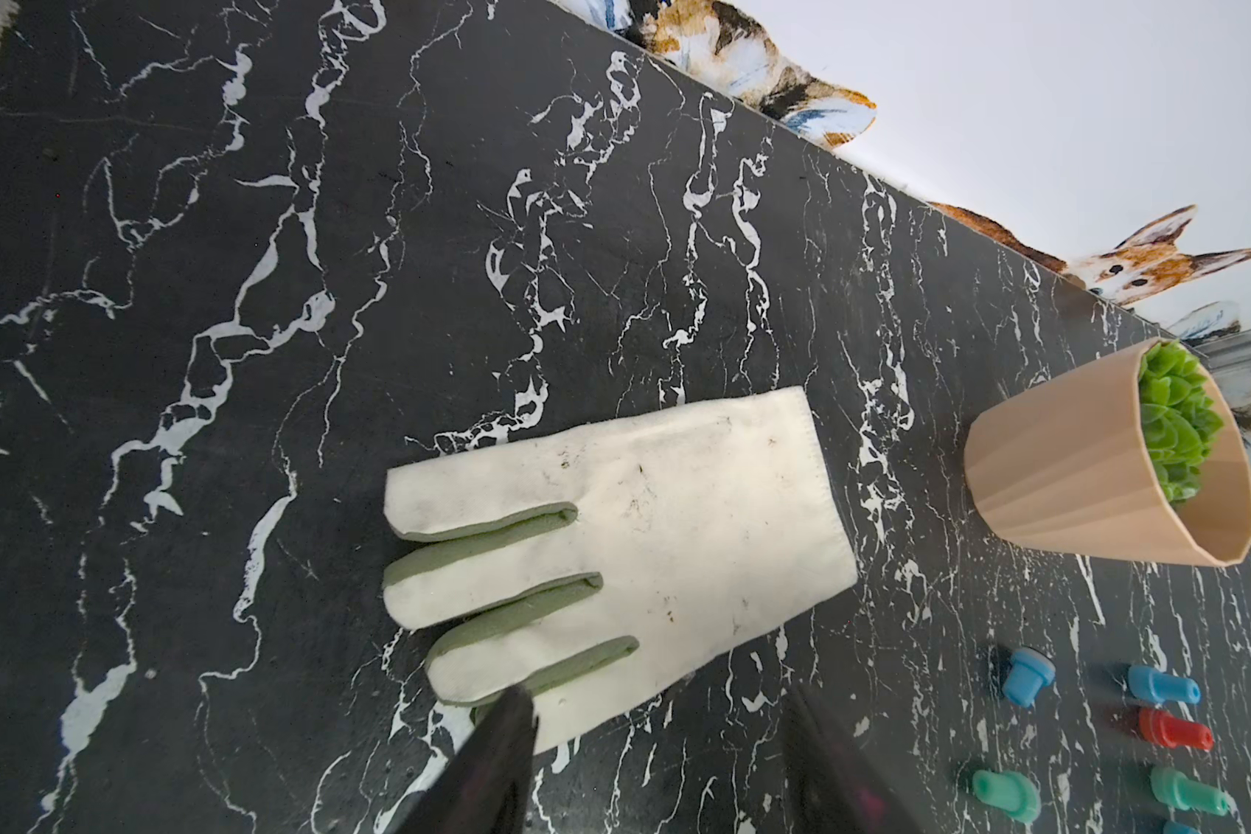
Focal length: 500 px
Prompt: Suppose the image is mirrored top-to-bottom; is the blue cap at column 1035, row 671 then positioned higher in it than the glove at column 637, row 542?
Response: yes

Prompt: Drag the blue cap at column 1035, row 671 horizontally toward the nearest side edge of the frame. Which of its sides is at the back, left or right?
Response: left

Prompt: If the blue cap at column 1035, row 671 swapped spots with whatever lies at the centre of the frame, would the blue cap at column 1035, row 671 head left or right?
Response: left

